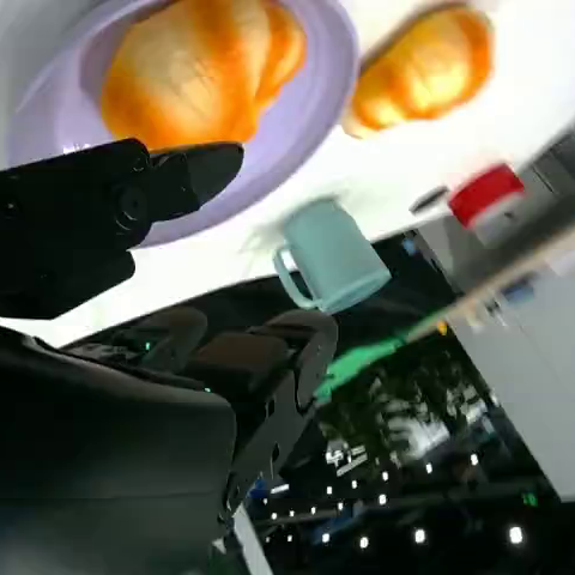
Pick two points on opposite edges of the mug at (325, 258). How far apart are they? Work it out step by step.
Real size ≈ 9.3 cm
Edge pixels: (284, 286), (361, 234)
Size in pixels = √((361 − 284)² + (286 − 234)²) = 93 px
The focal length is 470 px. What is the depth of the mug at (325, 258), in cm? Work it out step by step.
Depth = focal length × real size ÷ size in pixels = 470 × 9.3 ÷ 93 = 47.0 cm
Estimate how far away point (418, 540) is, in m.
3.985
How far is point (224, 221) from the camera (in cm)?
34.7
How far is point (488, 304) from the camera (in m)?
2.161
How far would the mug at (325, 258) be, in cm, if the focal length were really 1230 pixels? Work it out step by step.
Depth = focal length × real size ÷ size in pixels = 1230 × 9.3 ÷ 93 = 123.0 cm
